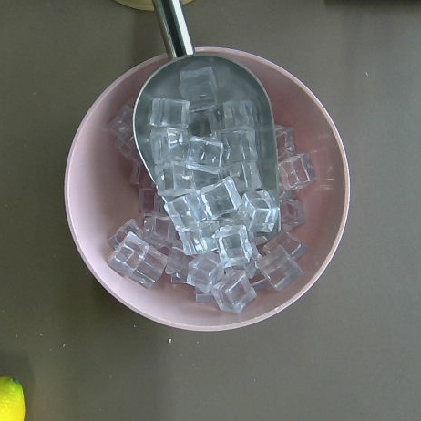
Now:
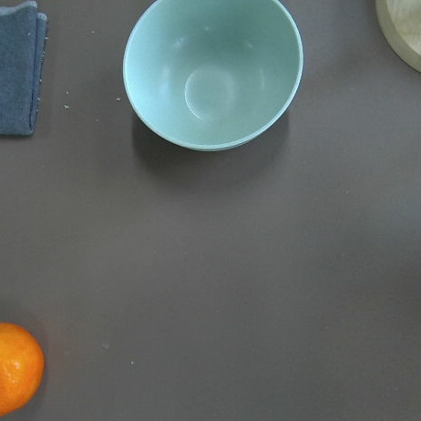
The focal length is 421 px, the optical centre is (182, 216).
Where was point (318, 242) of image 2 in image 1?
[6, 134]
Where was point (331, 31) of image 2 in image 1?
out of view
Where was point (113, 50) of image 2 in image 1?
out of view
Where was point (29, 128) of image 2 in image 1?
out of view
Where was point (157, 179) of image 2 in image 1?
out of view
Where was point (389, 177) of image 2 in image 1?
[69, 82]
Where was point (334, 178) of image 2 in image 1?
[25, 80]
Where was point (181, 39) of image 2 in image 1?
out of view
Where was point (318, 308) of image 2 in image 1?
[0, 189]
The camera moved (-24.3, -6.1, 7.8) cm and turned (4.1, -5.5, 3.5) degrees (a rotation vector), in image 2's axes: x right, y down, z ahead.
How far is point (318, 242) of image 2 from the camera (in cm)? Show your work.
In image 1: (6, 134)
Lens distortion: small
Without the rotation = (6, 134) rotated by (-4.1, 5.5, -3.5) degrees = (50, 176)
Disparity in x = 50 - 318 = -268 px
Pixels from centre = 50 - 182 = -132 px
Depth = (focal length · move right - pixels from centre · move ahead) / disparity = (421 · (-24.3) - (-132) · 7.8) / (-268) = (-10230.3 - (-1029.6)) / (-268) = -9200.7 / (-268) = 34.3 cm
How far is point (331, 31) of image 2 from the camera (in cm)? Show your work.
In image 1: out of view, so can't triangulate
Estimated depth ≈ 36.2 cm
